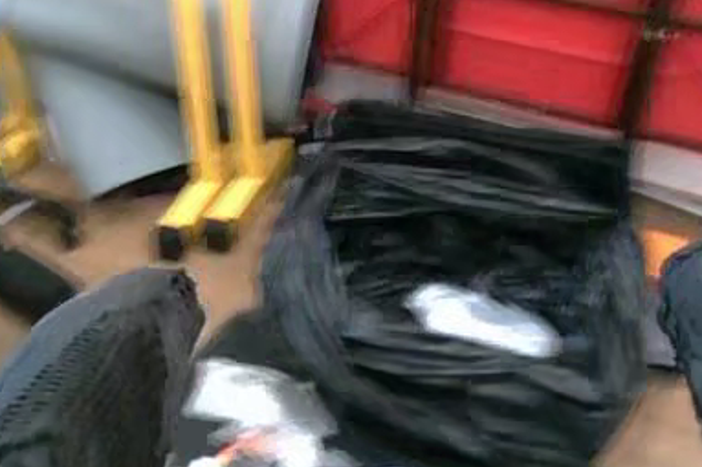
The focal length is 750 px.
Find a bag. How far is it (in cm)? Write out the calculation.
Location: (457, 295)
Opposite edges: (263, 265), (638, 326)
Apparent size = √((638 − 263)² + (326 − 265)²) = 380 px
Actual size ≈ 49.0 cm
Distance from the camera = focal length × actual size ÷ apparent size = 750 × 49.0 ÷ 380 = 96.7 cm
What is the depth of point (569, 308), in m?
1.091
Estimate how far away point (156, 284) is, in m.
0.091
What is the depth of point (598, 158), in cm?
109.9
